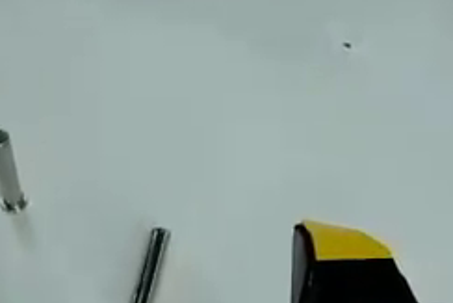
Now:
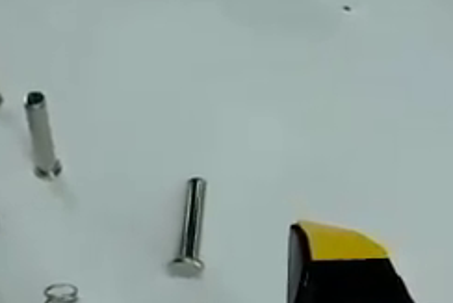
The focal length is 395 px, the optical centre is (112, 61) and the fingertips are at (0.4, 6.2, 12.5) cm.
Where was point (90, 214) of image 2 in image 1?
[51, 252]
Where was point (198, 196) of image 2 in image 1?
[159, 249]
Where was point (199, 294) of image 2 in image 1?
out of view
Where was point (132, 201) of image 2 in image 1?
[97, 238]
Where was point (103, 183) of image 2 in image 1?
[68, 215]
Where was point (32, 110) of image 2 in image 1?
out of view
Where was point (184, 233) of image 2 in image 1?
[139, 287]
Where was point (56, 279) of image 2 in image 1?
out of view
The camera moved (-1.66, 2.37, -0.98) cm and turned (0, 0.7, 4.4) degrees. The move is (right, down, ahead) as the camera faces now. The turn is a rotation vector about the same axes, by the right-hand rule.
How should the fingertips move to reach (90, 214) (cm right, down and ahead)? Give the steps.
In image 1: (51, 252)
Lens distortion: too large to triangulate
Estimated depth ≈ 20.8 cm
Right of the camera ≈ -1.2 cm
Down from the camera ≈ 8.6 cm
From the fingertips = (right, down, depth) − fingertips = (-1.2, 8.6, 20.8) − (0.4, 6.2, 12.5) = (-1.6, 2.4, 8.3) cm
Between the fingers? no
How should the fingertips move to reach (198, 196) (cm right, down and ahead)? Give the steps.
In image 1: (159, 249)
Lens distortion: too large to triangulate
Estimated depth ≈ 20.8 cm
Right of the camera ≈ 4.8 cm
Down from the camera ≈ 7.6 cm
From the fingertips = (right, down, depth) − fingertips = (4.8, 7.6, 20.8) − (0.4, 6.2, 12.5) = (4.4, 1.4, 8.3) cm
Between the fingers? no
